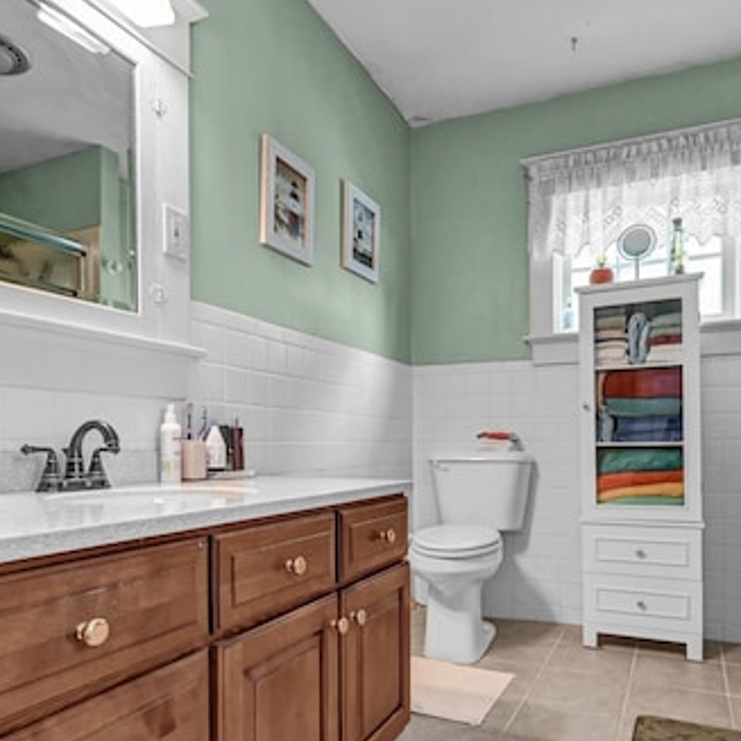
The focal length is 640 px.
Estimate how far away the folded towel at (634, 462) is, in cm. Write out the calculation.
Endpoints: (597, 461), (683, 459)
True span ≈ 37.1 cm
Span in the image = sqrt((683 - 597)^2 + (461 - 459)^2) = 86 px
Distance = focal length * true span / span in the image = 640 * 37.1 / 86 = 276.1 cm
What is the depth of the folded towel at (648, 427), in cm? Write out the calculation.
Endpoints: (614, 429), (682, 429)
True span ≈ 29.1 cm
Span in the image = 682 - 614 = 68 px
Distance = focal length * true span / span in the image = 640 * 29.1 / 68 = 273.9 cm
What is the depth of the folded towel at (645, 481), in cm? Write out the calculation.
Endpoints: (597, 482), (683, 477)
True span ≈ 37.4 cm
Span in the image = sqrt((683 - 597)^2 + (482 - 477)^2) = 86 px
Distance = focal length * true span / span in the image = 640 * 37.4 / 86 = 278.3 cm
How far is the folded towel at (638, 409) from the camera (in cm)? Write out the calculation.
Endpoints: (604, 408), (681, 408)
True span ≈ 33.1 cm
Span in the image = 681 - 604 = 77 px
Distance = focal length * true span / span in the image = 640 * 33.1 / 77 = 275.1 cm
